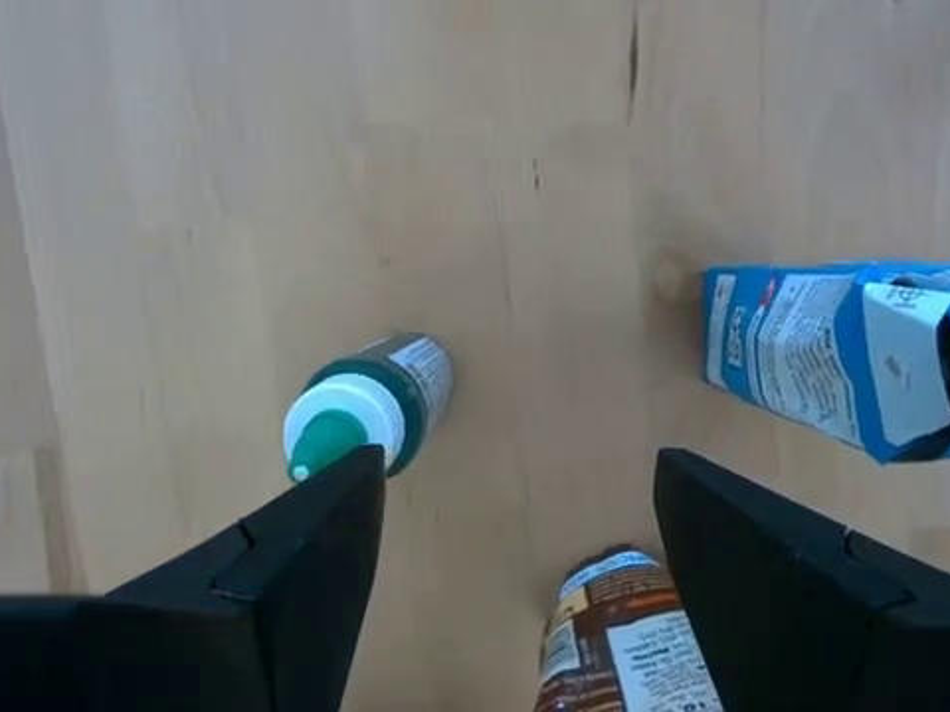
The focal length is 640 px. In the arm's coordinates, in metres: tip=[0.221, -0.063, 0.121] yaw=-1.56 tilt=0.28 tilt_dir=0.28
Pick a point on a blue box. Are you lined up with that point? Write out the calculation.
Blue box: at (899, 356)
Going straight down, the gripper lands at: (515, 385)
Offset right in the picture ≈ 0.062 m
Offset up in the picture ≈ 0.019 m
Picture right, in the arm's axes = (cos(yaw), sin(yaw)) = (cos(-1.56), sin(-1.56)) = (0.011, -1.000)
Picture up, in the arm's axes = (-sin(yaw), cos(yaw)) = (1.000, 0.011)
Move = offset right × picture right + offset up × picture up = 0.062 × (0.011, -1.000) + 0.019 × (1.000, 0.011) = (0.020, -0.062) m
Target = tip + move = (0.221, -0.063) + (0.020, -0.062) = (0.241, -0.125) m
Distance to move = √(0.020² + (-0.062)²) = 0.065 m
Lined up (within 0.02 m)? 0.065 ≥ 0.02, so no
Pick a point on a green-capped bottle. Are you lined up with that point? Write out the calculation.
Green-capped bottle: at (365, 404)
Going straight down, the gripper lands at: (515, 385)
Offset right in the picture ≈ -0.036 m
Offset up in the picture ≈ 0.005 m, ignoring height (the point only appears below the landing spot because of the viewpoint)
Picture right, in the arm's axes = (cos(yaw), sin(yaw)) = (cos(-1.56), sin(-1.56)) = (0.011, -1.000)
Picture up, in the arm's axes = (-sin(yaw), cos(yaw)) = (1.000, 0.011)
Move = offset right × picture right + offset up × picture up = -0.036 × (0.011, -1.000) + 0.005 × (1.000, 0.011) = (0.005, 0.036) m
Target = tip + move = (0.221, -0.063) + (0.005, 0.036) = (0.226, -0.027) m
Distance to move = √(0.005² + 0.036²) = 0.036 m
Lined up (within 0.02 m)? 0.036 ≥ 0.02, so no
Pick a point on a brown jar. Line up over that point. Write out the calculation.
Brown jar: at (622, 633)
Going straight down, the gripper lands at: (515, 385)
Offset right in the picture ≈ 0.033 m
Offset up in the picture ≈ -0.072 m
Picture right, in the arm's axes = (cos(yaw), sin(yaw)) = (cos(-1.56), sin(-1.56)) = (0.011, -1.000)
Picture up, in the arm's axes = (-sin(yaw), cos(yaw)) = (1.000, 0.011)
Move = offset right × picture right + offset up × picture up = 0.033 × (0.011, -1.000) + (-0.072) × (1.000, 0.011) = (-0.072, -0.034) m
Target = tip + move = (0.221, -0.063) + (-0.072, -0.034) = (0.149, -0.097) m
Distance to move = √((-0.072)² + (-0.034)²) = 0.080 m
Lined up already (within 0.02 m)? 0.080 ≥ 0.02, so no
